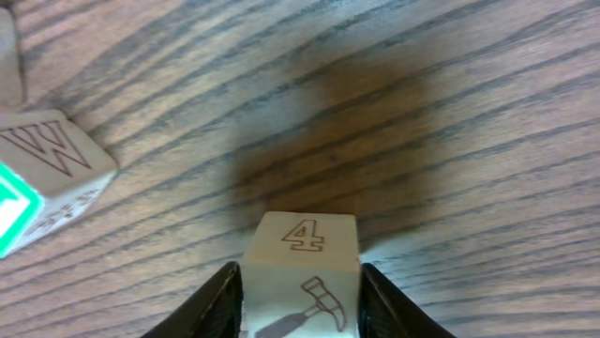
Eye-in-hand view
The distance between the lens and point (32, 304) is 135 millimetres.
Measured from the camera, the tan block at (302, 246) is 87 millimetres away.
Point (219, 52) sits 91 millimetres from the camera.
Relative to the camera, point (550, 172) sits at a depth of 90 millimetres.
The estimated depth of point (541, 322) from the camera is 105 millimetres.
The estimated depth of point (20, 192) from the camera is 80 millimetres.
The z-distance from the camera to point (284, 85) is 92 millimetres.
Point (242, 65) lies at roughly 92 millimetres from the camera.
